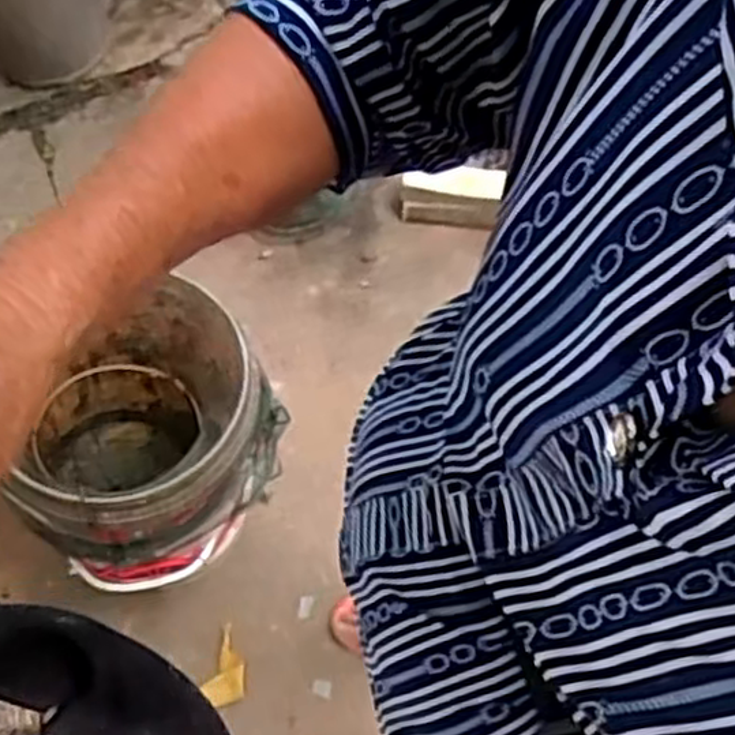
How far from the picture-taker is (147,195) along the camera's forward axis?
0.877 ft

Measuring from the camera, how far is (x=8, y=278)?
0.228m

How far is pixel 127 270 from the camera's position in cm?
25.9

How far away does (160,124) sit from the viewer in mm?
288

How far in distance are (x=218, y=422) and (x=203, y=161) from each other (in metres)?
1.008

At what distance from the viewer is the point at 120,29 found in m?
1.783

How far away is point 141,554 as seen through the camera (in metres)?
1.040

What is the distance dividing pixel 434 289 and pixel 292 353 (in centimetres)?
25.3

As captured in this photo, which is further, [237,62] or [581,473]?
[237,62]

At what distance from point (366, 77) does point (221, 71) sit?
0.051 metres

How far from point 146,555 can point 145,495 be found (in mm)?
164

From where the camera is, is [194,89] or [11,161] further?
[11,161]

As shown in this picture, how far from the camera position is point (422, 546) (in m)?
0.375

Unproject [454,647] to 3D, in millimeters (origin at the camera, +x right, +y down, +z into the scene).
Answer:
(33, 110, 365)

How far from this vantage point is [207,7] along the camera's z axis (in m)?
1.828

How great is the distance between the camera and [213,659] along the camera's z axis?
3.756ft

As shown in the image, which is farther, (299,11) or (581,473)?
(299,11)

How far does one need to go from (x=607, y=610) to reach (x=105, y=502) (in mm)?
715

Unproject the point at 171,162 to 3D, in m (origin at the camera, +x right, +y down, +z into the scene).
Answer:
(-0.061, -0.063, 0.281)

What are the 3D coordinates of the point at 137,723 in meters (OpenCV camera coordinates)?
(-0.070, 0.109, 0.268)

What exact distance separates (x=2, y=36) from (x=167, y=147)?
1.540 meters

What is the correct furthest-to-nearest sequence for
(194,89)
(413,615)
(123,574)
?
(123,574), (413,615), (194,89)

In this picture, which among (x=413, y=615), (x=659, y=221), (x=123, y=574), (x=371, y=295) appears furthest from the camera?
(x=371, y=295)
